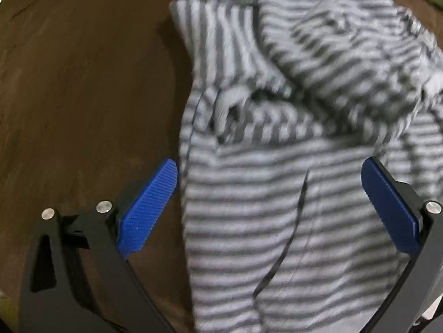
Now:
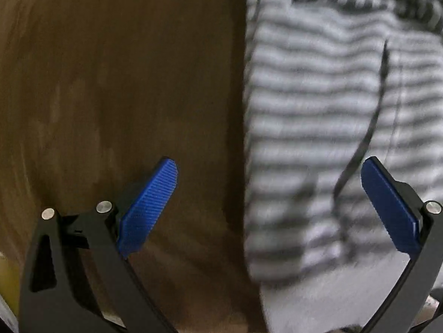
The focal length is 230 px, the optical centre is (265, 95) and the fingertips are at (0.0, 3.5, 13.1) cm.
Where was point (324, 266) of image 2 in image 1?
out of view
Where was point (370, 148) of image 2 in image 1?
[279, 269]
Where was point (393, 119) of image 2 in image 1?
[304, 245]
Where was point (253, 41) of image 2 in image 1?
[185, 197]
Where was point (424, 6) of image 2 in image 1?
[355, 126]
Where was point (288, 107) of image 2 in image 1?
[213, 248]
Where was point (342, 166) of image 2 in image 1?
[257, 280]
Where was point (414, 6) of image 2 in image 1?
[346, 124]
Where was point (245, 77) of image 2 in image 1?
[182, 222]
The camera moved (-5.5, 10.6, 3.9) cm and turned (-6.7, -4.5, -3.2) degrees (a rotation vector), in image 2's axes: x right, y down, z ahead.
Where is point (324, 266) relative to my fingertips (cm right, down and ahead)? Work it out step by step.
Match in image 1: out of view, so can't triangulate
Depth by eye ≈ 10.9 cm
Right of the camera ≈ 3.6 cm
Down from the camera ≈ 10.6 cm
From the fingertips = (right, down, depth) − fingertips = (3.6, 10.6, 10.9) − (0.0, 3.5, 13.1) = (3.6, 7.1, -2.2) cm
Between the fingers? no
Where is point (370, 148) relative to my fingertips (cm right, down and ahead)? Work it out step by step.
Match in image 1: (279, 269)
Lens distortion: too large to triangulate
Depth by eye ≈ 14.6 cm
Right of the camera ≈ 7.3 cm
Down from the camera ≈ 3.8 cm
From the fingertips = (right, down, depth) − fingertips = (7.3, 3.8, 14.6) − (0.0, 3.5, 13.1) = (7.3, 0.3, 1.5) cm
Between the fingers? no
